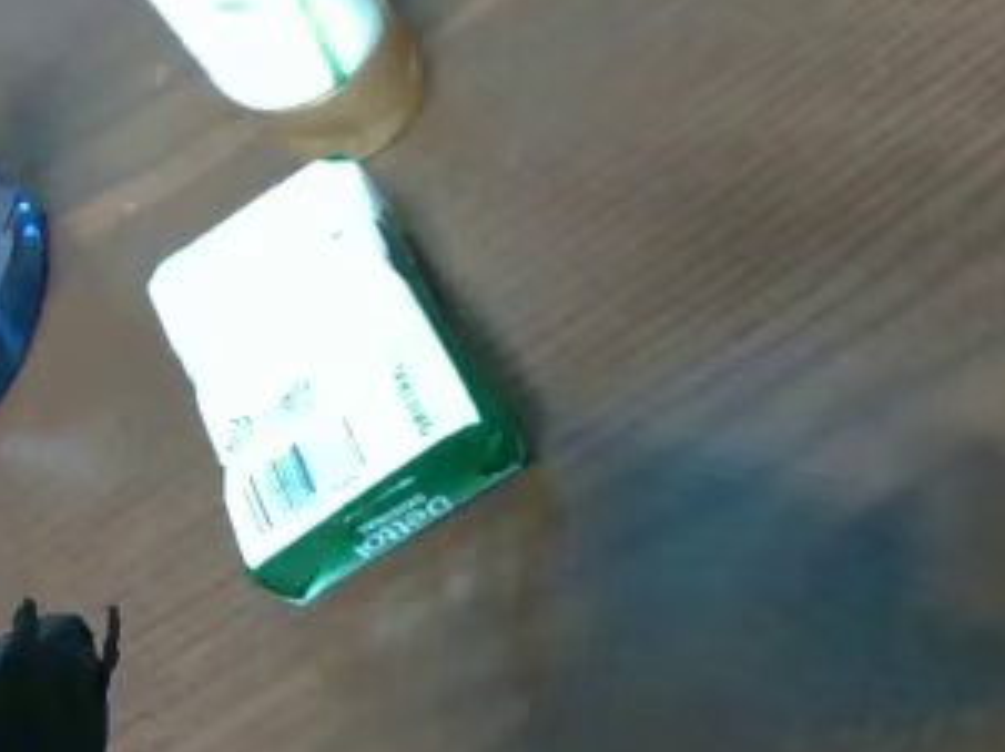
[request] Is the green-and-white packet over 0.084 m across?
[reply] no
[request] The camera is staying still. Which way should the green-and-white packet move so it's centred from side to side in the photo?
[reply] right
